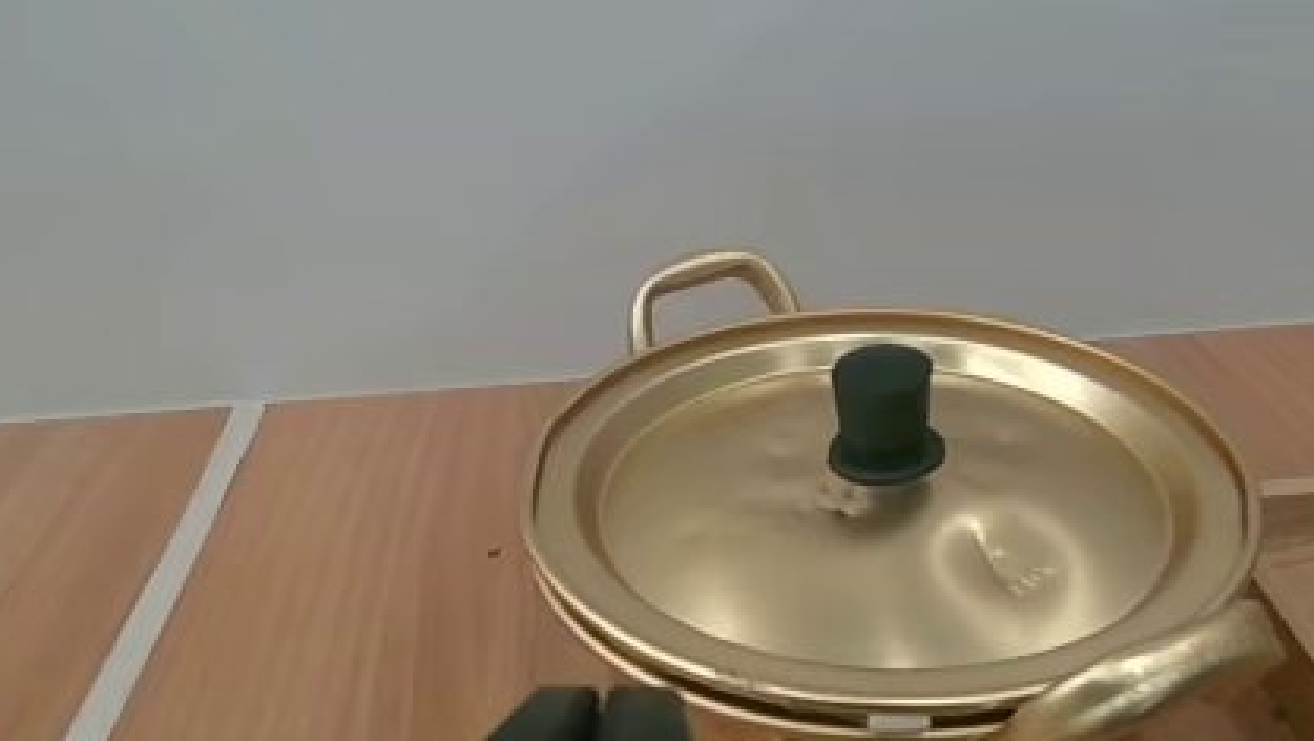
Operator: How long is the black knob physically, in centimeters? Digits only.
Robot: 3.2
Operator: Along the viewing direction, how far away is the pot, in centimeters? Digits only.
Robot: 26.1
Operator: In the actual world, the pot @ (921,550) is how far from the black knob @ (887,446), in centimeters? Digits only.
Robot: 2.8
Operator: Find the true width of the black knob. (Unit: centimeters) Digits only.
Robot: 2.0
